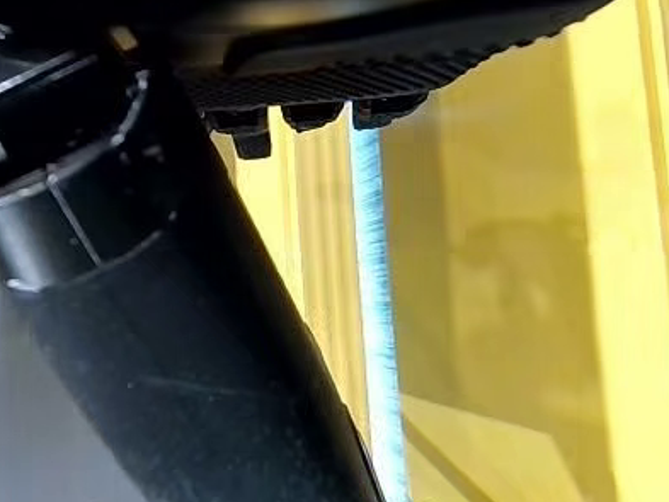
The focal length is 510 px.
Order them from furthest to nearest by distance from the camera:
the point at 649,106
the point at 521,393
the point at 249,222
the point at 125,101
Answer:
the point at 521,393 → the point at 649,106 → the point at 249,222 → the point at 125,101

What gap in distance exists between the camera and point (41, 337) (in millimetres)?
66

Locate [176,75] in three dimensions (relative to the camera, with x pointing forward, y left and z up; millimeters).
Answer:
(65, 21, 23)

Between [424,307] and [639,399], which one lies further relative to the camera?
[424,307]

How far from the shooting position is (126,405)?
7.1 cm

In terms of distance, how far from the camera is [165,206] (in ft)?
0.204

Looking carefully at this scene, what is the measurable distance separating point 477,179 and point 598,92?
19.0 centimetres

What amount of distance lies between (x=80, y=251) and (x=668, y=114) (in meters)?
0.611

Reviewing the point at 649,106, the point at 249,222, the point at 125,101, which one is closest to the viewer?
the point at 125,101

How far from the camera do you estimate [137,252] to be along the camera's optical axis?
0.203ft

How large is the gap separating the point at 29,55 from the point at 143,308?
34 mm

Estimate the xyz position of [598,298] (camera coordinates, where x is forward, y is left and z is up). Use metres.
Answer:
(0.618, -0.280, -0.050)

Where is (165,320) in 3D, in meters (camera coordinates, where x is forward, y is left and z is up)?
(0.068, 0.023, -0.010)

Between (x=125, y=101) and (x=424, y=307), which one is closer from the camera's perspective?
(x=125, y=101)

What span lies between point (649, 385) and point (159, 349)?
620 millimetres

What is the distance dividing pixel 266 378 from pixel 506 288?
0.686 metres

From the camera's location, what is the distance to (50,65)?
5.5 centimetres

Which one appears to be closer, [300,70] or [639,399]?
[300,70]

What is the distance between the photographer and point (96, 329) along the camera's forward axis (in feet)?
0.211

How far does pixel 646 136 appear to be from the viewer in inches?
22.16

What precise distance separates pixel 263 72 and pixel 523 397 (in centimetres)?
72.0

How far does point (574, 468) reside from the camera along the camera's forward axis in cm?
66.0

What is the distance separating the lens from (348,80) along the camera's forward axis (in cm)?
8.3
